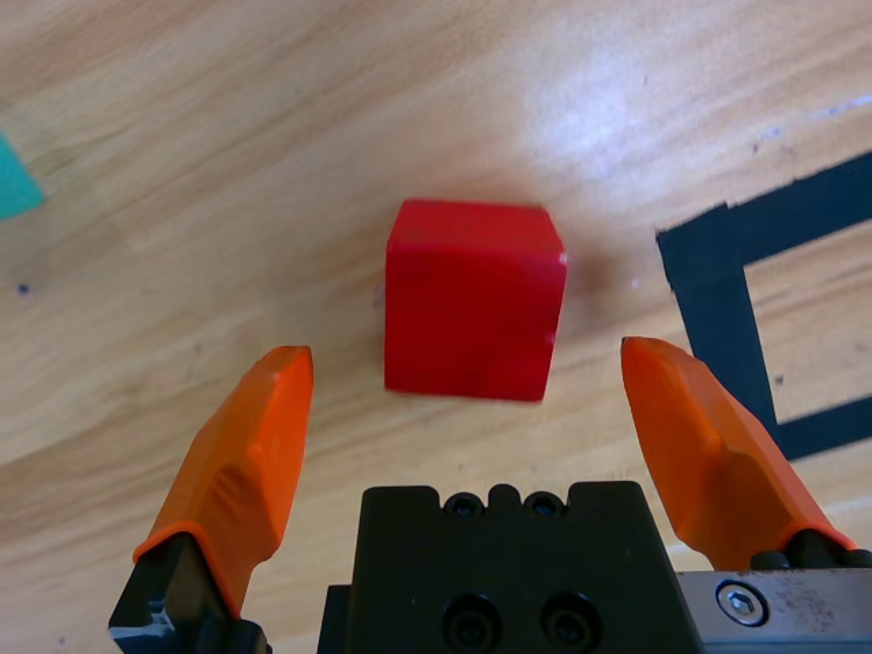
Q: How much jaw opening does the red cube at pixel column 472, row 299 require?
A: roughly 40 mm
Q: Depth reading at the red cube at pixel column 472, row 299?
A: roughly 121 mm
Q: In this picture, how far from the camera is the black tape rectangle at pixel column 728, row 308?
A: roughly 162 mm
